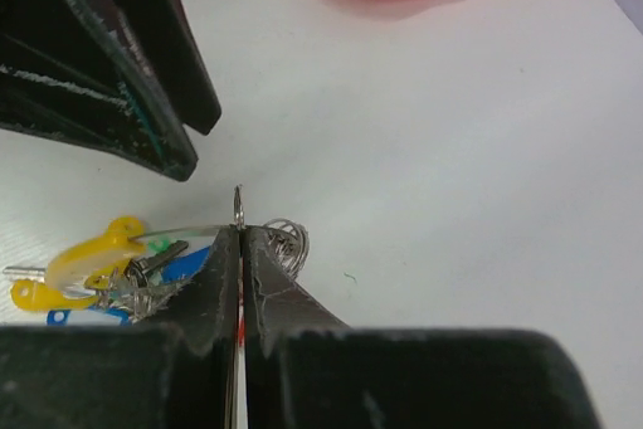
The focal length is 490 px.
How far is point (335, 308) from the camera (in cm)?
31.4
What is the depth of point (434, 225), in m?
0.349
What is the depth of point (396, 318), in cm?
32.0
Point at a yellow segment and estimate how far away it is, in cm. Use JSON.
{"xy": [32, 296], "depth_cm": 27.7}
